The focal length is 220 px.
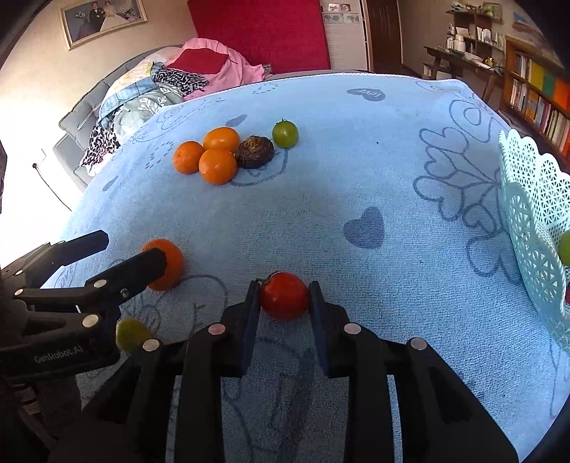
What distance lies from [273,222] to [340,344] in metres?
0.12

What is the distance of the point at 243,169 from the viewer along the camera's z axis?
21.9 centimetres

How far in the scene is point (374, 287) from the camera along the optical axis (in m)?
0.13

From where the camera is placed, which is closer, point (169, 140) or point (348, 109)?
point (348, 109)

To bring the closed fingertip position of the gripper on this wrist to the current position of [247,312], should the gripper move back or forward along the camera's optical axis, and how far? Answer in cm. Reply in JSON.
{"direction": "back", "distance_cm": 4.0}

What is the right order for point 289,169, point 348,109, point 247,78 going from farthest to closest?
point 247,78, point 348,109, point 289,169

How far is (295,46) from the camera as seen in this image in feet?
6.82

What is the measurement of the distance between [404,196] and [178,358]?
0.604 ft

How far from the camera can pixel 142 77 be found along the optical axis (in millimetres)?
908

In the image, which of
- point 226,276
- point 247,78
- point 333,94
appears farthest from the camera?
point 247,78

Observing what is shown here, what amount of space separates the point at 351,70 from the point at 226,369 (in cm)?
237.2

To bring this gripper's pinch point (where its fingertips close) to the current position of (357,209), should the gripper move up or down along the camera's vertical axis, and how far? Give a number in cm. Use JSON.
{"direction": "up", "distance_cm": 5.5}

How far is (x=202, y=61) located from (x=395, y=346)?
6.483ft

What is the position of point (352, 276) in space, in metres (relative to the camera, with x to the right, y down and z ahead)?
(0.045, 0.028, 0.133)

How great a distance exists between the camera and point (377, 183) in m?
0.17

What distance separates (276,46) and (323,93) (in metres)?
2.88

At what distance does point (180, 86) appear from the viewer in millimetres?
940

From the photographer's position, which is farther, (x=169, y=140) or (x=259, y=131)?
(x=169, y=140)

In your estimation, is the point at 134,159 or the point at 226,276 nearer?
the point at 226,276

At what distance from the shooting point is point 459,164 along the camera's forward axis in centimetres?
16.4

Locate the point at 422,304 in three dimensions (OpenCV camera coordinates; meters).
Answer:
(0.087, 0.044, 0.111)

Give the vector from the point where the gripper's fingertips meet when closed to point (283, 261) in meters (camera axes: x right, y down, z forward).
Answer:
(0.000, -0.017, 0.020)

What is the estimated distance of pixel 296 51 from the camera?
7.024 feet

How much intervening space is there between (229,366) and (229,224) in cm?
13.0

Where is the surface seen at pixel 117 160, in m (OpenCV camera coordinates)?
(-0.332, -0.147, 0.332)

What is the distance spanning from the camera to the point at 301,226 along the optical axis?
0.16 meters

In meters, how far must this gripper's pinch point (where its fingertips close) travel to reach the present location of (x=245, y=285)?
0.03
